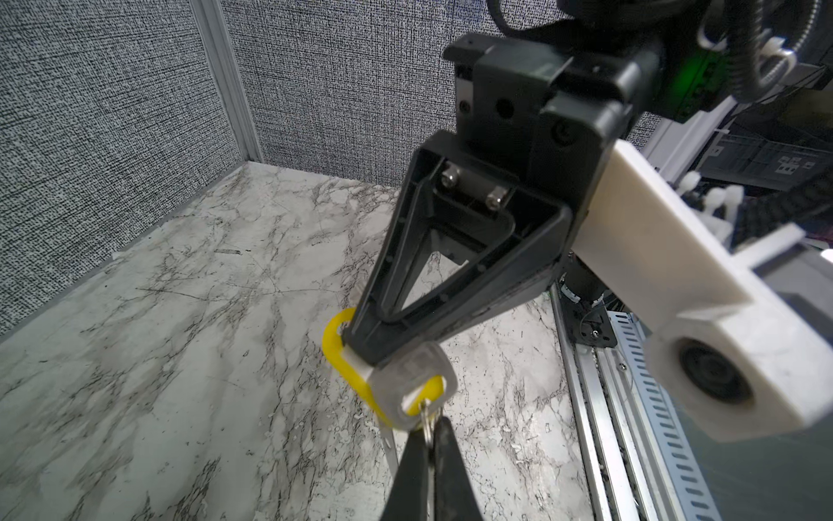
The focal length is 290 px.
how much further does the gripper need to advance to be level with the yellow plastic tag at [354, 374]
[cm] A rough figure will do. 1 cm.
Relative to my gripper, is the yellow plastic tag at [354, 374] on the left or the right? Left.
